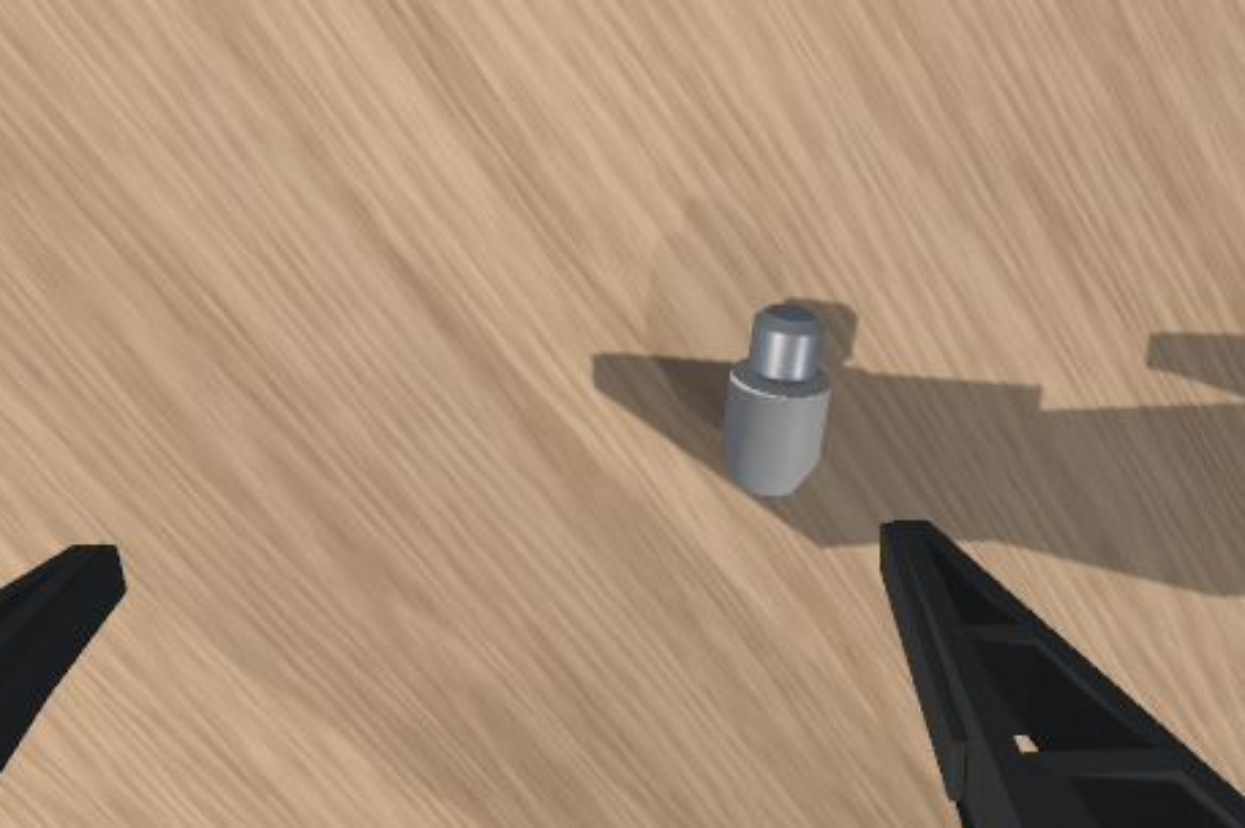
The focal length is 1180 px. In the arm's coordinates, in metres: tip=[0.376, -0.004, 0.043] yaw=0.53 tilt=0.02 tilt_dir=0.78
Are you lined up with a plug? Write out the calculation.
Plug: at (777, 401)
Where the gripper would land: (555, 294)
Offset right in the image ≈ 0.045 m
Offset up in the image ≈ -0.017 m
Image right, in the arm's axes = (cos(yaw), sin(yaw)) = (cos(0.53), sin(0.53)) = (0.863, 0.506)
Image up, in the arm's axes = (-sin(yaw), cos(yaw)) = (-0.506, 0.863)
Move = offset right × image right + offset up × image up = 0.045 × (0.863, 0.506) + (-0.017) × (-0.506, 0.863) = (0.047, 0.008) m
Goal = tip + move = (0.376, -0.004) + (0.047, 0.008) = (0.423, 0.004) m
Length of the move = √(0.047² + 0.008²) = 0.048 m
Lined up (within 0.02 m)? 0.048 ≥ 0.02, so no
